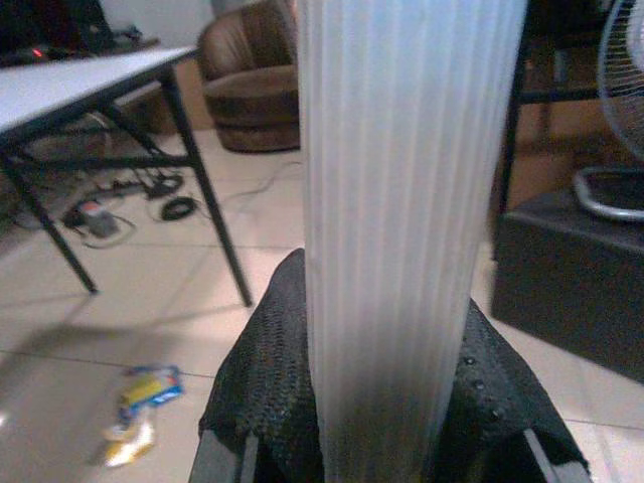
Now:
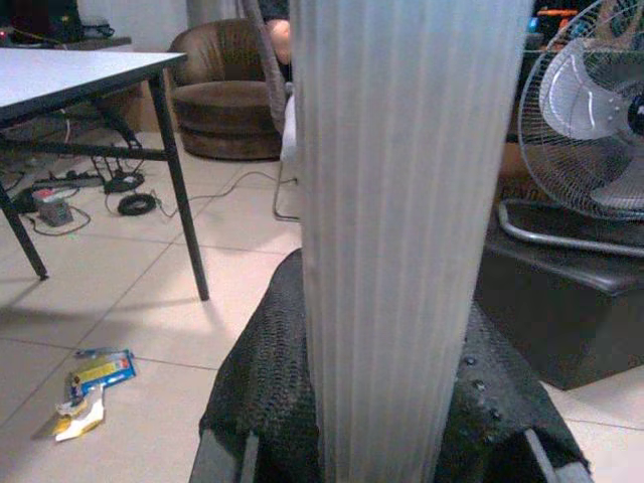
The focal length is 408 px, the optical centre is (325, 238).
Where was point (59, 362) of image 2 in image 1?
[110, 381]
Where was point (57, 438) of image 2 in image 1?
[110, 464]
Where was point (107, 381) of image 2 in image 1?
[155, 401]
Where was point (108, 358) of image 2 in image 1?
[156, 375]
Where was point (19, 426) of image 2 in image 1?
[75, 450]
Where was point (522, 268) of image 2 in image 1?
[612, 252]
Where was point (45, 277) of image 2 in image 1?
[95, 291]
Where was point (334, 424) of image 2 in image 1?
moved
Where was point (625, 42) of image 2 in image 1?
out of view
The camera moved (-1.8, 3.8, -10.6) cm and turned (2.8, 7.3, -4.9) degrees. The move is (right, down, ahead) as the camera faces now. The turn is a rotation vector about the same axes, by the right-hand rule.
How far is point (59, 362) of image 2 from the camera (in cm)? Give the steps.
Same point in image 1: (110, 381)
Lens distortion: small
Corrected for the turn = (110, 381) rotated by (-2.8, -7.3, 4.9) degrees = (19, 394)
Shift in x = 19 - 59 = -40 px
Pixels from centre = 19 - 325 = -306 px
Depth = (focal length * move right - pixels from centre * move ahead) / shift = (408 * (-1.8) - (-306) * (-10.6)) / (-40) = (-734.4 - 3243.6) / (-40) = -3978 / (-40) = 99.5 cm
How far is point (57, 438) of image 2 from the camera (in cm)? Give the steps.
Same point in image 1: (110, 464)
Lens distortion: small
Corrected for the turn = (110, 464) rotated by (-2.8, -7.3, 4.9) degrees = (8, 488)
Shift in y = 488 - 438 = 50 px
Pixels from centre = 488 - 238 = 250 px
Depth = (focal length * move down - pixels from centre * move ahead) / shift = (408 * 3.8 - 250 * (-10.6)) / 50 = (1550.4 - (-2650)) / 50 = 4200.4 / 50 = 84.0 cm
